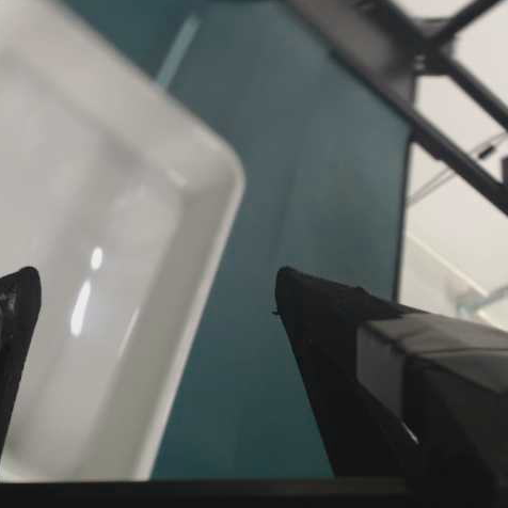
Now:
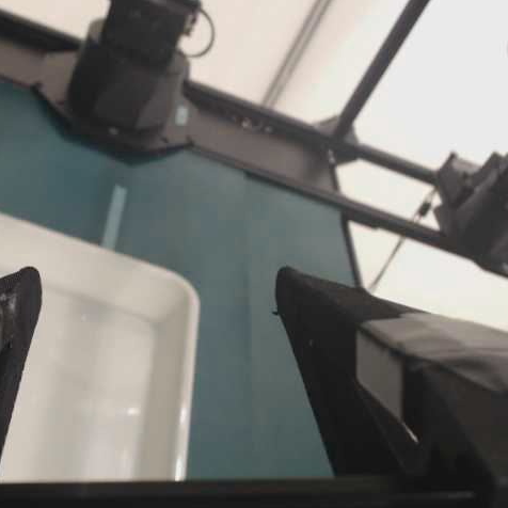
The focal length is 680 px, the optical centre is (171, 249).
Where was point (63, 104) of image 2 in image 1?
out of view
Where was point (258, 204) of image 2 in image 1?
[331, 91]
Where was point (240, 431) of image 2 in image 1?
[238, 340]
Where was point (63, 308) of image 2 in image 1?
[92, 144]
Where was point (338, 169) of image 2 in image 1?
[422, 79]
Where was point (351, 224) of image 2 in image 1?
[415, 146]
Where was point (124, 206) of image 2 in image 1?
[190, 44]
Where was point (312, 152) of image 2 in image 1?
[400, 49]
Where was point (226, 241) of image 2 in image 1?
[286, 123]
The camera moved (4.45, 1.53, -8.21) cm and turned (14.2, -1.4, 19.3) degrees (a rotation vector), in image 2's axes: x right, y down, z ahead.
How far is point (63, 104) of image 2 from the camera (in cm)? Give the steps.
Match in image 1: out of view, so can't triangulate
Depth by eye ≈ 77.4 cm
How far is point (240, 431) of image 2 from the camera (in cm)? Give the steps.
Match in image 1: (238, 340)
Lens distortion: small
Without the rotation = (238, 340) rotated by (-14.2, 1.4, -19.3) degrees = (317, 485)
Parallax in x = 317 − 240 = 77 px
Pixels from centre = 317 − 171 = 146 px
Depth = (focal length × move right − pixels from centre × move ahead) ÷ parallax = (680 × 4.45 − 146 × (-8.21)) ÷ 77 = (3026 − (-1198.66)) ÷ 77 = 4224.66 ÷ 77 = 54.9 cm
